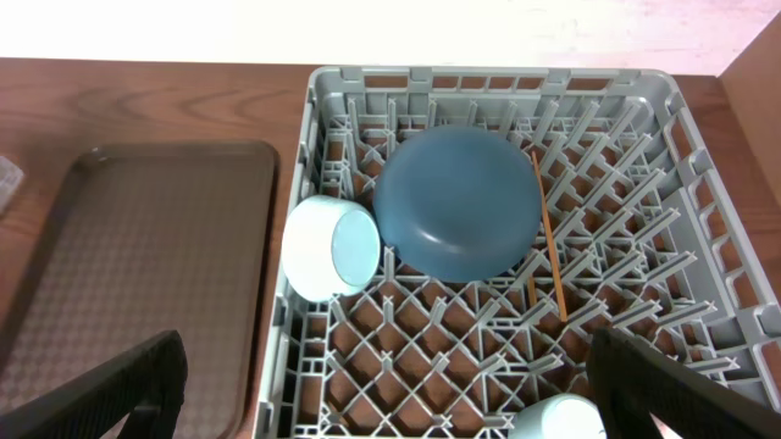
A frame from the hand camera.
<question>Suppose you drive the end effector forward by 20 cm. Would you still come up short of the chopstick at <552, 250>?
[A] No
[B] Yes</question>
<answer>B</answer>
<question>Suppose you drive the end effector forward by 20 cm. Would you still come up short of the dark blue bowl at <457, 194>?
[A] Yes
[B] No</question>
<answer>A</answer>
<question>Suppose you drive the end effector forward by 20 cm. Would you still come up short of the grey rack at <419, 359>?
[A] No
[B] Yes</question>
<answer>B</answer>
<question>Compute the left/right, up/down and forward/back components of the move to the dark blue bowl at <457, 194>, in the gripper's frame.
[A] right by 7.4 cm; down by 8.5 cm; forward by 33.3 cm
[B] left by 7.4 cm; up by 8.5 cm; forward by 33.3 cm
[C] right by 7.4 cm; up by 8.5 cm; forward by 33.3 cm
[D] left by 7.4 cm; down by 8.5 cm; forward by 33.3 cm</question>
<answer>A</answer>
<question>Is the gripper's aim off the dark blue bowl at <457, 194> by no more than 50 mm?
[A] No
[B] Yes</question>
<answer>A</answer>
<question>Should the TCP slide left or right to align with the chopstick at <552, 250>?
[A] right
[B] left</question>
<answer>A</answer>
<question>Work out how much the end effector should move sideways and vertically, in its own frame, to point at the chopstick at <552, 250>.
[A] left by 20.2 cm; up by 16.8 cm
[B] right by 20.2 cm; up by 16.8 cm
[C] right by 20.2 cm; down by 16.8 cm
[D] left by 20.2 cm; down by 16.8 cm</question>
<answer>C</answer>
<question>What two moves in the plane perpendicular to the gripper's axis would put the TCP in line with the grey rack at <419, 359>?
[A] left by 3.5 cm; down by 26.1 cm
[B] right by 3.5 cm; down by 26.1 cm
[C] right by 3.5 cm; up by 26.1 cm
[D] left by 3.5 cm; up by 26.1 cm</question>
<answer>B</answer>
